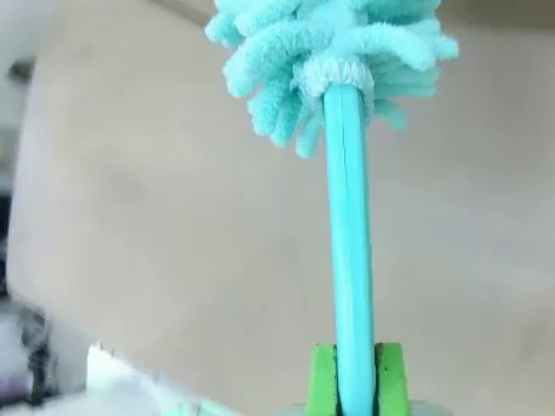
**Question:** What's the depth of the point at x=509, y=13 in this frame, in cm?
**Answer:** 37.7 centimeters

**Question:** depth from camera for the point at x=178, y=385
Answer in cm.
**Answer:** 59.0 centimeters

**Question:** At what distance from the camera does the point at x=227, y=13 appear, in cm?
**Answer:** 15.0 centimeters

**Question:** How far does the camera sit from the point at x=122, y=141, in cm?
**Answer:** 67.2 centimeters

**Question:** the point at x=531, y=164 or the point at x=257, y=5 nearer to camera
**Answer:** the point at x=257, y=5

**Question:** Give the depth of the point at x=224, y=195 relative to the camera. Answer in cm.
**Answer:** 55.5 centimeters

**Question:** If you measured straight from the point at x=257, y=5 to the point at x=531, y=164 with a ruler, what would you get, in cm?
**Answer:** 30.1 centimeters

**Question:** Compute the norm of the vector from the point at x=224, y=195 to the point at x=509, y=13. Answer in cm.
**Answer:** 33.5 centimeters

